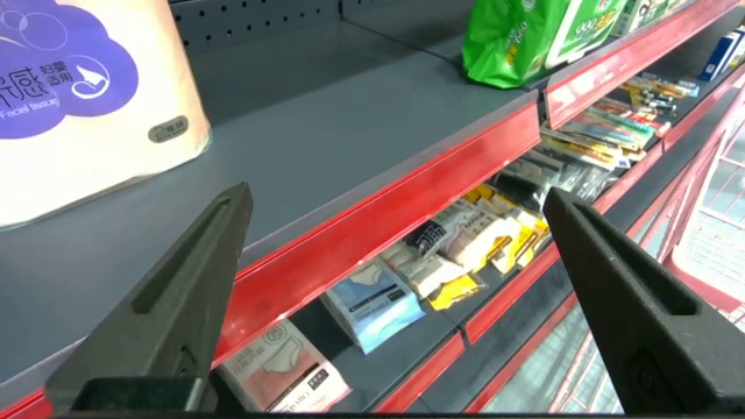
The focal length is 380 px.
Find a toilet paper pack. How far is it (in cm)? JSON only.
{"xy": [370, 302], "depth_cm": 61.3}
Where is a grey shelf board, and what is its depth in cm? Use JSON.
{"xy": [338, 106], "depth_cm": 33.4}
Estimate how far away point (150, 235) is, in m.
0.23
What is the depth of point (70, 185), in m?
0.23
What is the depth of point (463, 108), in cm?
32.4
